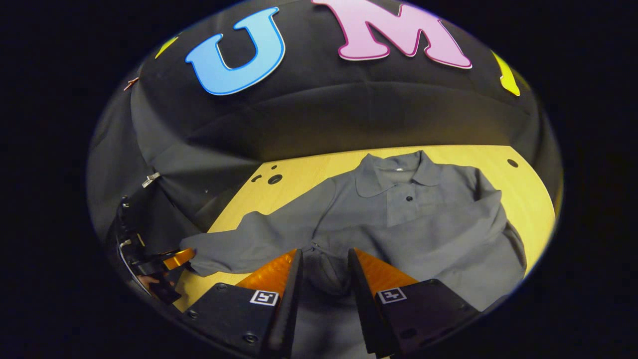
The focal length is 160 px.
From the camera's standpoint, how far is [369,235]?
24.7 cm

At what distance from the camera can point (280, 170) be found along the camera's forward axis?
1.852 ft

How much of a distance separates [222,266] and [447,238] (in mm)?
431

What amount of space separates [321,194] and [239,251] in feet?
0.814

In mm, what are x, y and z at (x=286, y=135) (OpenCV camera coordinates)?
(-108, -175, 482)

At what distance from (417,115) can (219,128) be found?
24.84 inches

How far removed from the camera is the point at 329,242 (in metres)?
0.254

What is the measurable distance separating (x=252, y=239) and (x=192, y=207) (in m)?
0.567

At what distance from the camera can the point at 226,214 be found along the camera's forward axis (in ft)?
1.461

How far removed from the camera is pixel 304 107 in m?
0.384

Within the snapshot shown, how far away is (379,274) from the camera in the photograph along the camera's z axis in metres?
0.091

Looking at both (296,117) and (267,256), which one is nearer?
(267,256)

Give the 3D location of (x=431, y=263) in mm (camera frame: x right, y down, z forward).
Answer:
(153, 125, 153)

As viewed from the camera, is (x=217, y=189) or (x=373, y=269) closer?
(x=373, y=269)

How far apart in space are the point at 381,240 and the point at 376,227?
0.037 metres

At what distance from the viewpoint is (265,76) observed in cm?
29.3

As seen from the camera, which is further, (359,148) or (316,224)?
(359,148)

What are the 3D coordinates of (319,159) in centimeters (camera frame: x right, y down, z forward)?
(-0.1, -9.5, 55.0)

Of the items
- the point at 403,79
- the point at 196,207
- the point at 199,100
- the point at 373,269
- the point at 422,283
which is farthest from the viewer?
the point at 196,207

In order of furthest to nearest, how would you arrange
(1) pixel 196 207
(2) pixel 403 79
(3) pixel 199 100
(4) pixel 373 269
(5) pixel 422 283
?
(1) pixel 196 207 > (3) pixel 199 100 > (2) pixel 403 79 > (4) pixel 373 269 > (5) pixel 422 283

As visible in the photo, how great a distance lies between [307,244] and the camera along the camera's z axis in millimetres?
265

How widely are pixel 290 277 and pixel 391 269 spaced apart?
74 mm

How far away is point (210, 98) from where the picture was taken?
13.33 inches
